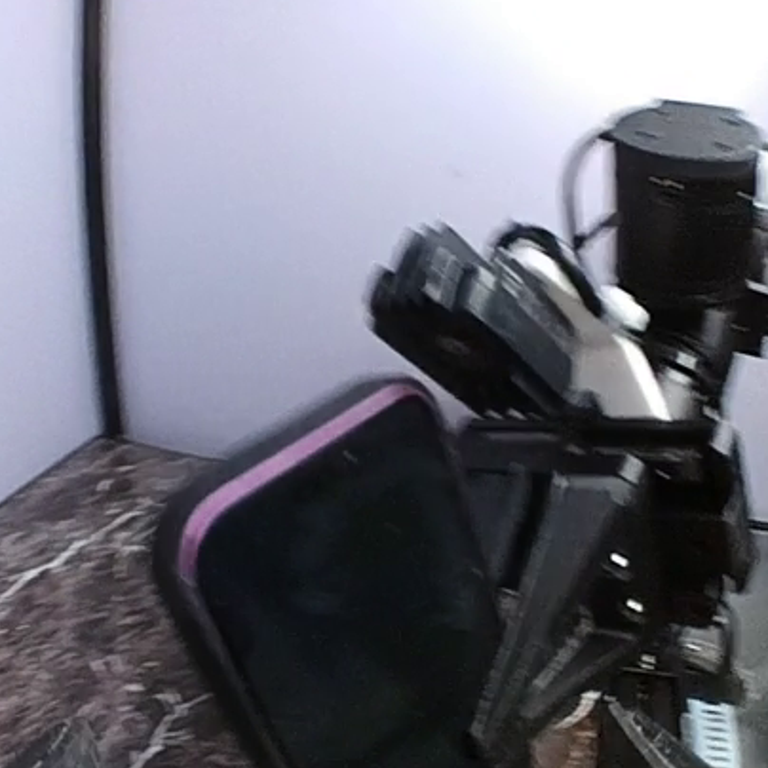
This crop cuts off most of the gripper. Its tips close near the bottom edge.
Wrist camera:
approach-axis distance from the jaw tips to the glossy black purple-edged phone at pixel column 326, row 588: 33mm.
